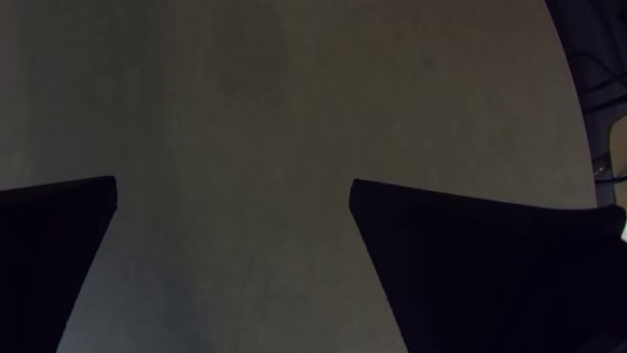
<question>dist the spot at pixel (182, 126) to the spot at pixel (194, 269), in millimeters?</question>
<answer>Somewhere around 83 mm.</answer>
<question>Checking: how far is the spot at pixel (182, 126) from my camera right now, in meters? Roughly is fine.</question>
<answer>It's roughly 0.20 m from the lens.</answer>
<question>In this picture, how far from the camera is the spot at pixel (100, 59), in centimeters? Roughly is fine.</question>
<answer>Roughly 19 cm from the viewpoint.</answer>
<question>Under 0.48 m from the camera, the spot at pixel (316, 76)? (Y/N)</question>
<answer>Y</answer>
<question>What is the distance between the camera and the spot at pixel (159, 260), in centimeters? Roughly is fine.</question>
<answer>Looks like 20 cm.</answer>
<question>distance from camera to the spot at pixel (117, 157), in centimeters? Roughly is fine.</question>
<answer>The camera is 19 cm from the spot at pixel (117, 157).</answer>
